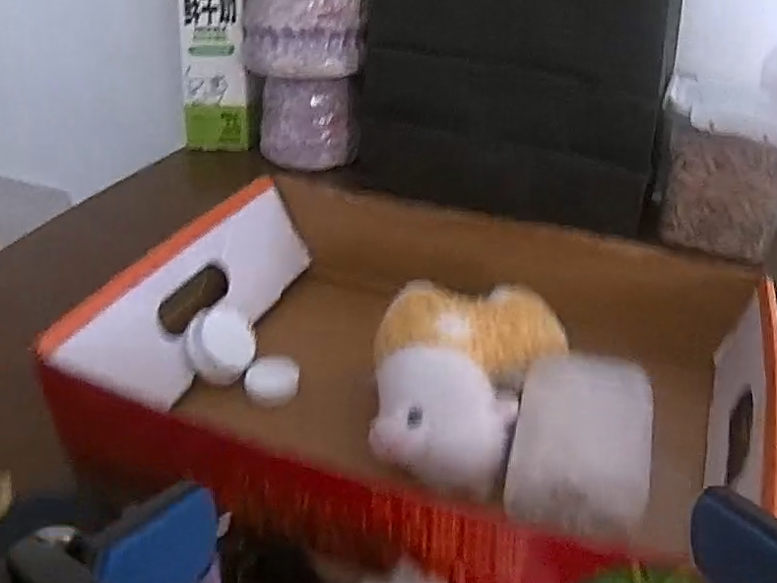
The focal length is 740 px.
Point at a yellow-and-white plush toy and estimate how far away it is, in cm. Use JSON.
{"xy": [464, 365], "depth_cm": 34.7}
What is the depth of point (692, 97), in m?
0.541
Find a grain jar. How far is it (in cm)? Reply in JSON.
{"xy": [720, 187], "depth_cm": 55.0}
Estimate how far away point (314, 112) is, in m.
0.663
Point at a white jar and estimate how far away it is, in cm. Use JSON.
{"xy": [220, 346], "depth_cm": 38.9}
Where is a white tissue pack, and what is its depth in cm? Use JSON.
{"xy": [582, 439], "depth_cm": 32.3}
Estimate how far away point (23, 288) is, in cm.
48.3
